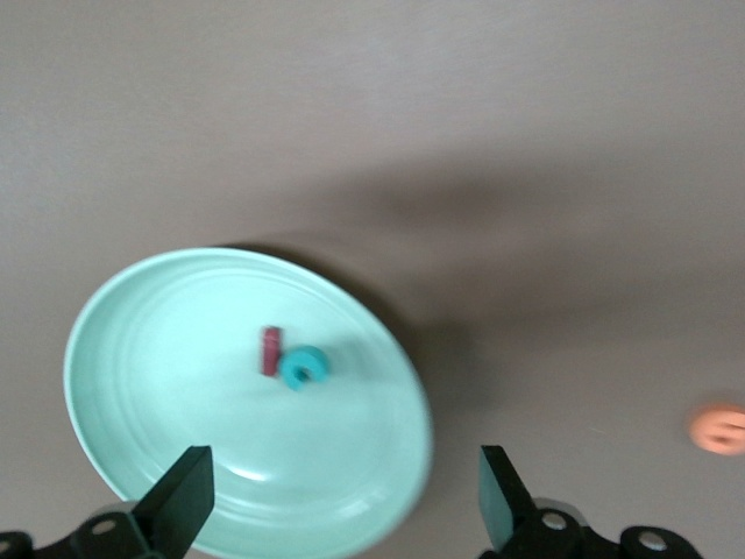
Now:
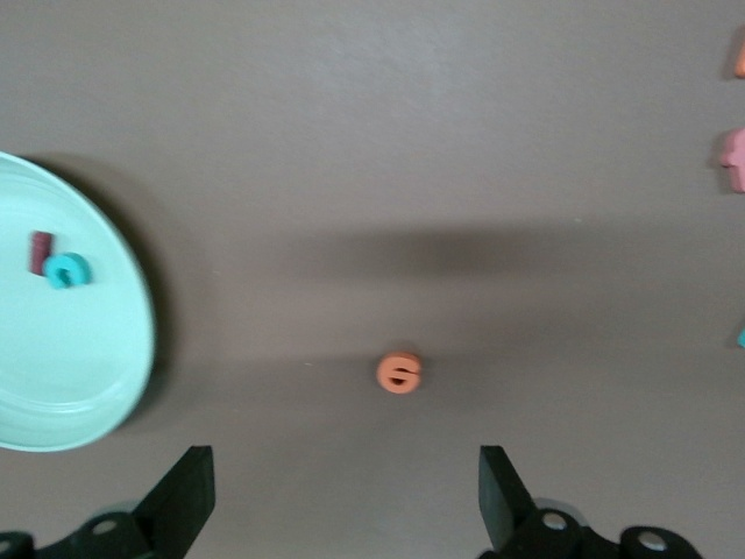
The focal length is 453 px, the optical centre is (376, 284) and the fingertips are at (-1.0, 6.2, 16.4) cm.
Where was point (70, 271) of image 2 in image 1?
[308, 368]
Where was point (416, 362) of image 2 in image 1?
out of view
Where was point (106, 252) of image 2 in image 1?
[344, 336]
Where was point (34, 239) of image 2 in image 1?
[264, 337]
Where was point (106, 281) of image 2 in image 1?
[348, 370]
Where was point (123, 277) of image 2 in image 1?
[367, 362]
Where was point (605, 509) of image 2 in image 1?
out of view
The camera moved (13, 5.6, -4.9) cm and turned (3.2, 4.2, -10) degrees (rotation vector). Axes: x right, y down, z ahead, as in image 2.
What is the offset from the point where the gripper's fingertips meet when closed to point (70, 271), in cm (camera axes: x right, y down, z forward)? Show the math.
In image 1: (308, 368)
Lens distortion: small
With the camera's turn undone = (308, 368) rotated by (-3.2, -4.2, 10) degrees = (257, 379)
Parallax in x = 257 - 70 = 187 px
Pixels from centre = 257 - 376 = -119 px
Depth = (focal length · move right - pixels from centre · move ahead) / parallax = (453 · 13 - (-119) · (-4.9)) / 187 = (5889 - 583.1) / 187 = 5305.9 / 187 = 28.4 cm
Right of the camera ≈ -19.4 cm
Down from the camera ≈ -0.8 cm
Offset = (right, down, depth) - fingertips = (-19.4, -0.8, 28.4) - (-1.0, 6.2, 16.4) = (-18.4, -7.0, 12.0) cm
Between the fingers? no
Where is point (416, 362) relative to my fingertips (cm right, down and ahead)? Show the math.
In image 1: out of view, so can't triangulate
Depth ≈ 27.8 cm
Right of the camera = (x - centre x) · depth / focal length = (416 - 376) · 27.8 / 453 = 2.5 cm
Down from the camera = (y - centre y) · depth / focal length = (362 - 284) · 27.8 / 453 = 4.8 cm
Offset = (right, down, depth) - fingertips = (2.5, 4.8, 27.8) - (-1.0, 6.2, 16.4) = (3.5, -1.4, 11.4) cm
Between the fingers? no
